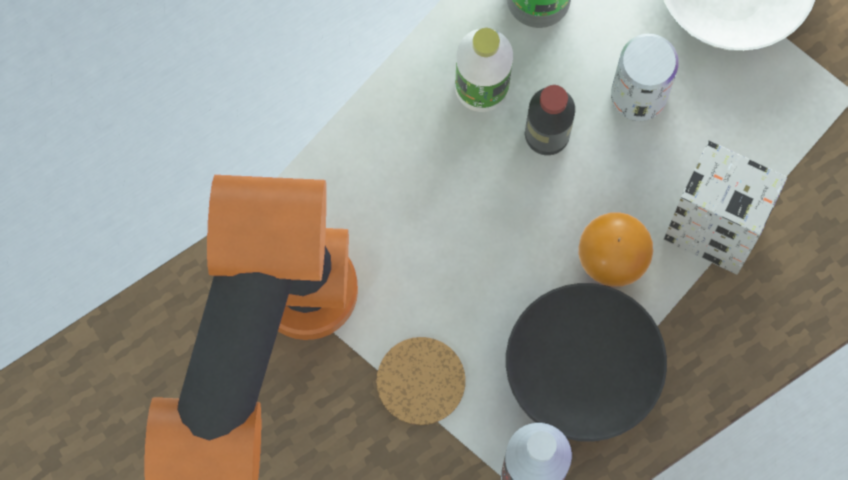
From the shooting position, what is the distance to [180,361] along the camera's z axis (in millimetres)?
2572

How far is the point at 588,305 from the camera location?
2.572 m

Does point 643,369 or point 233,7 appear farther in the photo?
point 233,7

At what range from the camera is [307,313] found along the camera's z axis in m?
2.550

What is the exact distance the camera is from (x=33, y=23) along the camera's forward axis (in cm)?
365.3

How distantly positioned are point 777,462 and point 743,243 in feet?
3.509

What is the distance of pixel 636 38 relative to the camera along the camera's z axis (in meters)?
2.543

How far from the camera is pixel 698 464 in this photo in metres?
3.478

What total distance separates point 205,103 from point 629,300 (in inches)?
49.17

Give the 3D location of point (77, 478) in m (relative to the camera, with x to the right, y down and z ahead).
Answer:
(-0.385, 0.265, 2.538)

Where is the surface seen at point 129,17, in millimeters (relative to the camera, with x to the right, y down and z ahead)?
(-471, -356, 3657)

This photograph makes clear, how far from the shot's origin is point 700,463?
136.95 inches

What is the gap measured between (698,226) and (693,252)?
102 millimetres

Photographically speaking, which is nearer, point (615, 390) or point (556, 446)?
point (556, 446)

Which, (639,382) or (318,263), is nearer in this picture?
(318,263)

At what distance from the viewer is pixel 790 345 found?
2581mm

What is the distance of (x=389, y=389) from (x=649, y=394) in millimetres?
290
